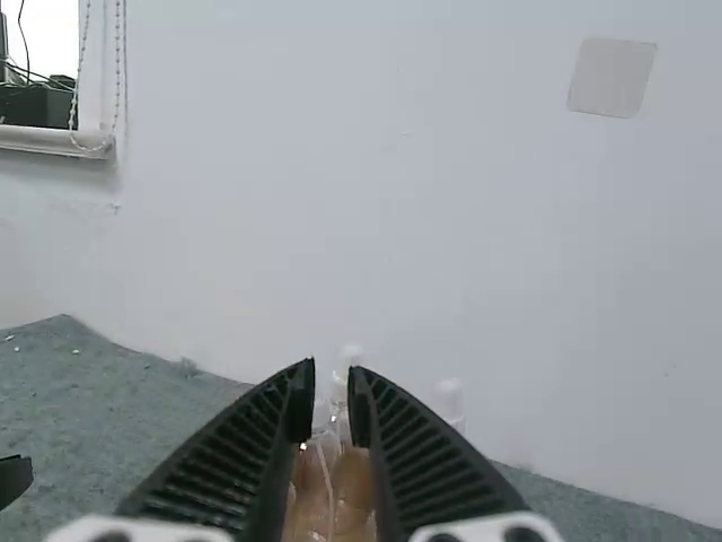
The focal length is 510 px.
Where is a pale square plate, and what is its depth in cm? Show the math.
Position in the image: (610, 78)
Opposite edges: (574, 70), (647, 83)
Size in the image = √((647 - 574)² + (83 - 70)²) = 74 px
Real size ≈ 7.0 cm
Depth = focal length · real size / size in the image = 510 · 7.0 / 74 = 48.2 cm
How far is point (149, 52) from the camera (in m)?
0.723
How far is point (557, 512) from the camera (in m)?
0.529
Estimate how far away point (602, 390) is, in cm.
55.8
